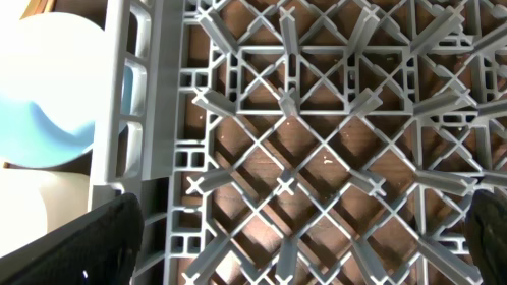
### To center the gripper on the cup at (x=16, y=215), go left or right?
1: right 2: left
2: left

### Quick one: lateral offset from the jaws to the blue bowl at (x=37, y=87)?
1: 0.229 m to the right 2: 0.229 m to the left
2: 0.229 m to the left

### What advance is still needed to bring the fingertips level with the cup at (x=16, y=215)?
1: 0.033 m 2: 0.089 m 3: 0.054 m 4: 0.020 m
2: 0.089 m

